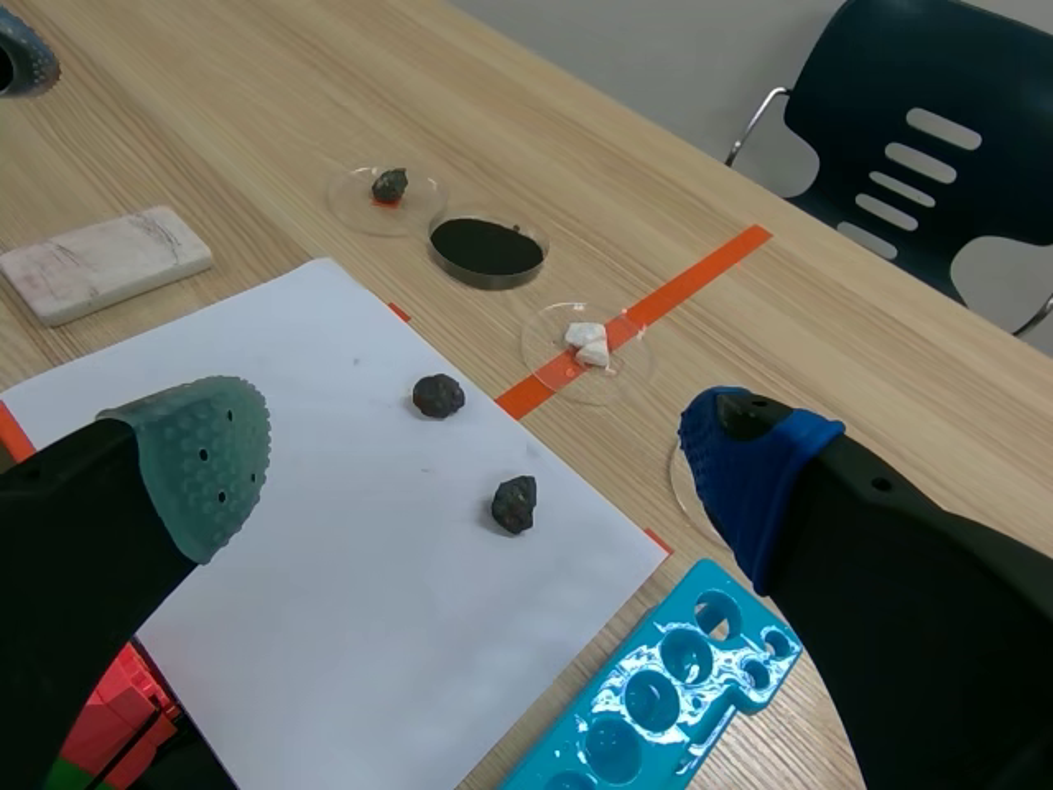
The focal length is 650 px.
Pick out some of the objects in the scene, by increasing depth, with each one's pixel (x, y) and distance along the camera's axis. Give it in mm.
white paper sheet: [413, 568]; 314 mm
dark gray rock: [514, 504]; 327 mm
dark gray rock: [440, 395]; 365 mm
white stone chunk: [596, 353]; 413 mm
white stone chunk: [578, 334]; 421 mm
dish of black powder: [477, 246]; 474 mm
dark gray rock: [392, 185]; 485 mm
black plastic chair: [928, 124]; 959 mm

